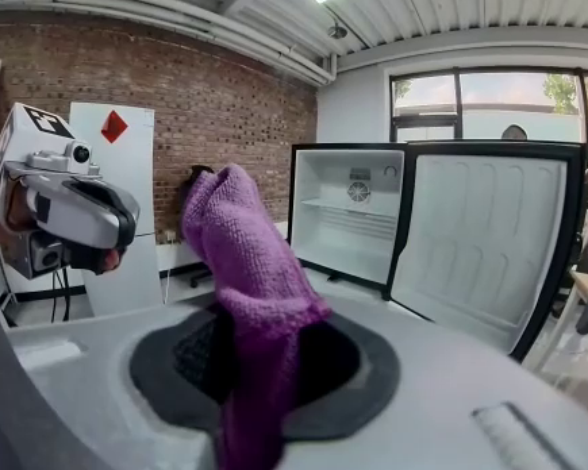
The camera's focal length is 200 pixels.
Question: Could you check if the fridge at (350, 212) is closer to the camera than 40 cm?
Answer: Nope

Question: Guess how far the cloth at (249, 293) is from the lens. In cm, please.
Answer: 8.9 cm

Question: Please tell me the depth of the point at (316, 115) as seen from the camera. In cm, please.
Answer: 287.6 cm

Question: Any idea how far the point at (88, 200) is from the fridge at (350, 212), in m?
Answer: 0.832 m

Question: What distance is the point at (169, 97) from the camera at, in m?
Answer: 1.330 m

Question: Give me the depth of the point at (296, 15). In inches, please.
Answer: 53.9 in

